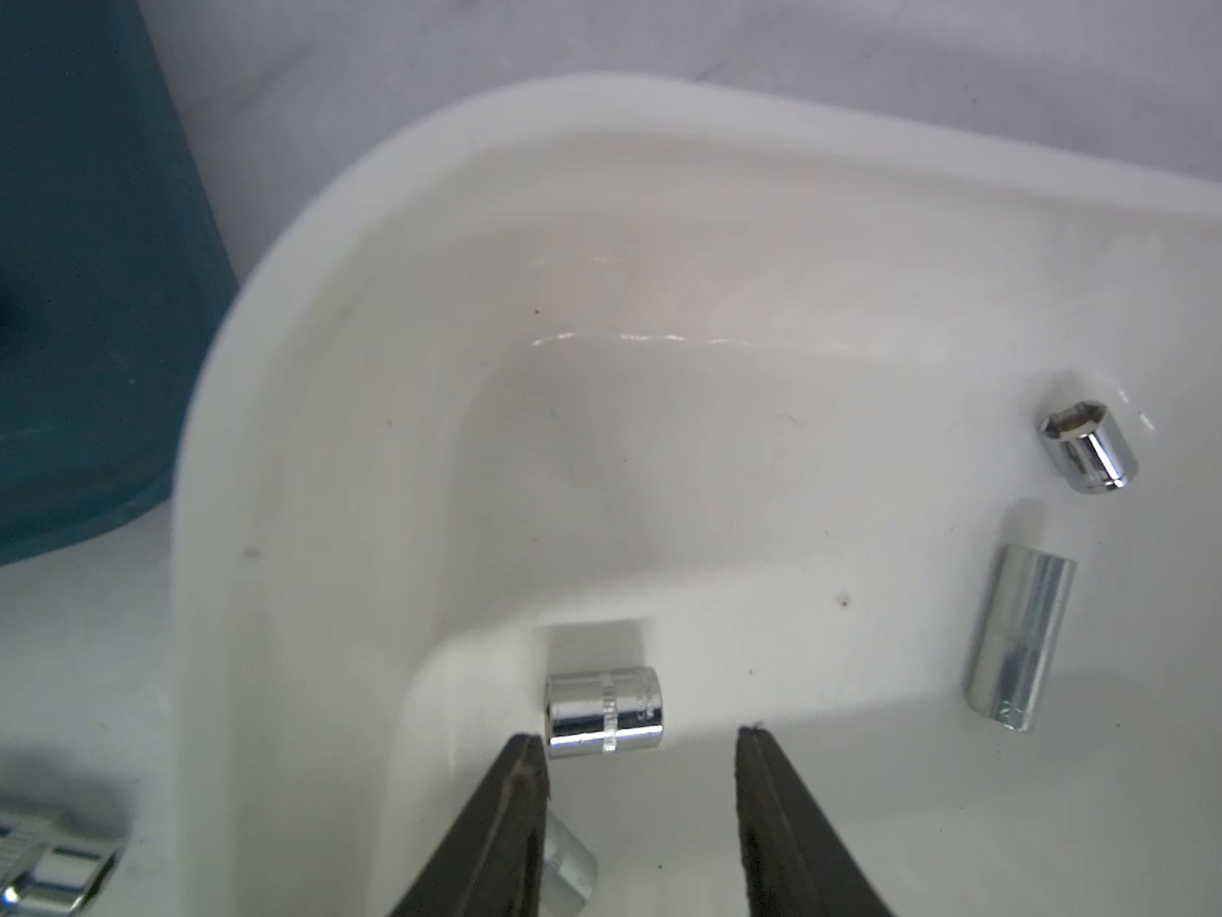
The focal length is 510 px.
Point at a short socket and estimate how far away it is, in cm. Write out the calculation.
Location: (606, 711)
Endpoints: (545, 717), (662, 707)
Size in the image = sqrt((662 - 545)**2 + (717 - 707)**2) = 117 px
Real size ~ 2.8 cm
Distance from the camera = focal length * real size / size in the image = 510 * 2.8 / 117 = 12.2 cm
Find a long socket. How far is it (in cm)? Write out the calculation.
Location: (1019, 646)
Endpoints: (995, 721), (1040, 550)
Size in the image = sqrt((1040 - 995)**2 + (721 - 550)**2) = 177 px
Real size ~ 4.8 cm
Distance from the camera = focal length * real size / size in the image = 510 * 4.8 / 177 = 13.8 cm
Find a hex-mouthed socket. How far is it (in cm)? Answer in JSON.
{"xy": [1089, 447], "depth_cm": 13.8}
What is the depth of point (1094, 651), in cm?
16.4
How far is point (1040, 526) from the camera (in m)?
0.151
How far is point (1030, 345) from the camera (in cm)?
14.1
